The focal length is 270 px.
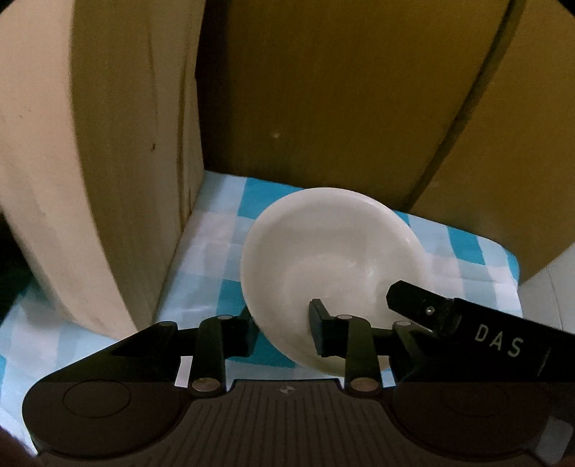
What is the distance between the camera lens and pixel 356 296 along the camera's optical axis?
16.9 centimetres

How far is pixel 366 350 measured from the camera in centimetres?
7.8

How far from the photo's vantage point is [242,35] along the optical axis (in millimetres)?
140

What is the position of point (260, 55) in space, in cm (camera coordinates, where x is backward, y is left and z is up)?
(-15.3, 1.8, 13.0)

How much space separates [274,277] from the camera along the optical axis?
0.156 metres

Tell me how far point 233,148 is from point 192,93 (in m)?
0.082

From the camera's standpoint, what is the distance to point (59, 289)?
4.12 inches

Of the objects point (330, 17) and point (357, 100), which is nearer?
point (330, 17)

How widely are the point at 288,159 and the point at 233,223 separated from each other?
76 mm

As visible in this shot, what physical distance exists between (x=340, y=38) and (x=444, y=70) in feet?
0.265

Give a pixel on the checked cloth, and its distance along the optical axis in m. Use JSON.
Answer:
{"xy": [223, 252], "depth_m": 0.192}

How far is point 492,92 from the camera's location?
140 mm

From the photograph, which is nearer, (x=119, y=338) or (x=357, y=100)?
(x=119, y=338)

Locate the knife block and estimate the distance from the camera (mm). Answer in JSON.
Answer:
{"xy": [97, 172], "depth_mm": 71}

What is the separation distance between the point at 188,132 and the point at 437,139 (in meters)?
0.197

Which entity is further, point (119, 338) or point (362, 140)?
point (362, 140)

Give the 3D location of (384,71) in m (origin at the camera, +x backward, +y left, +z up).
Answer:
(-0.154, -0.070, 0.122)

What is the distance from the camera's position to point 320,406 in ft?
0.168

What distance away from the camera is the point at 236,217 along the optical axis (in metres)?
0.212
